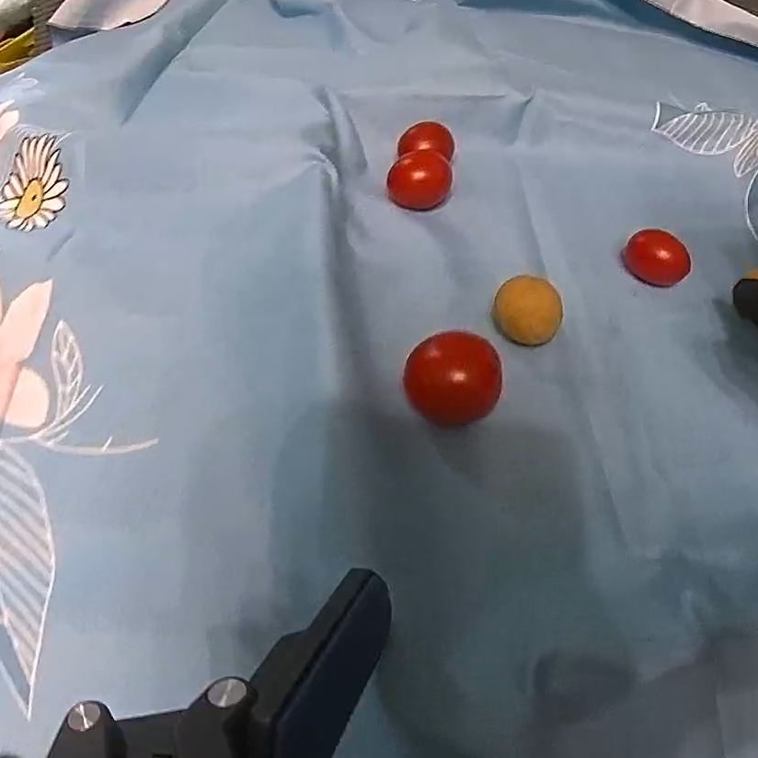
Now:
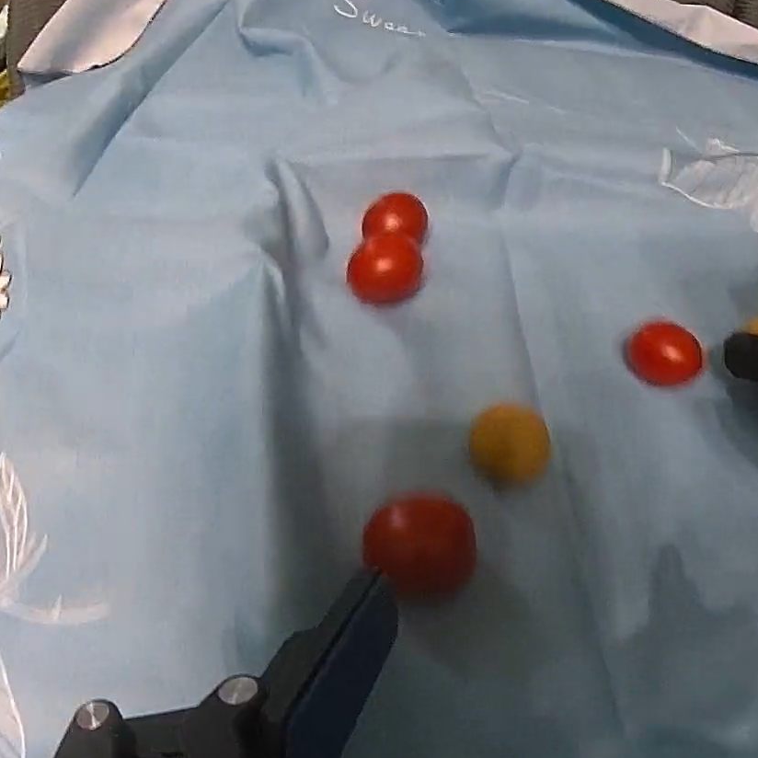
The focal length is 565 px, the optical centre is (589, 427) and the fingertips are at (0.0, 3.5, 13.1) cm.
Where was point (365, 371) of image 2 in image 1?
[402, 257]
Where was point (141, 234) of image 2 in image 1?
[203, 142]
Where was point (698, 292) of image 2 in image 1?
[686, 215]
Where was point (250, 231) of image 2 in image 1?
[308, 138]
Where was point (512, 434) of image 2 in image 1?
[531, 297]
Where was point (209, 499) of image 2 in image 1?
[267, 343]
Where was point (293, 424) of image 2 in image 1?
[344, 287]
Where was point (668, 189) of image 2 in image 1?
[659, 135]
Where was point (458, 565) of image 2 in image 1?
[486, 392]
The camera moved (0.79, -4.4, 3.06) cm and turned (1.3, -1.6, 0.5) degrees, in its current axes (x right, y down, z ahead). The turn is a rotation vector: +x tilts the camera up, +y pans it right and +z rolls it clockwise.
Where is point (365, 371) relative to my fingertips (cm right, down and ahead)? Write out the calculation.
Match in image 1: (402, 257)
Lens distortion: too large to triangulate
Estimated depth ≈ 18.7 cm
Right of the camera ≈ -7.9 cm
Down from the camera ≈ -2.0 cm
Offset = (right, down, depth) - fingertips = (-7.9, -2.0, 18.7) - (0.0, 3.5, 13.1) = (-7.9, -5.5, 5.6) cm
Is that point where the fingertips would close? no
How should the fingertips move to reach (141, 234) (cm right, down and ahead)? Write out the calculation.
Match in image 1: (203, 142)
Lens distortion: too large to triangulate
Estimated depth ≈ 15.8 cm
Right of the camera ≈ -17.5 cm
Down from the camera ≈ -7.5 cm
Offset = (right, down, depth) - fingertips = (-17.5, -7.5, 15.8) - (0.0, 3.5, 13.1) = (-17.5, -11.0, 2.7) cm
Is that point where the fingertips would close? no
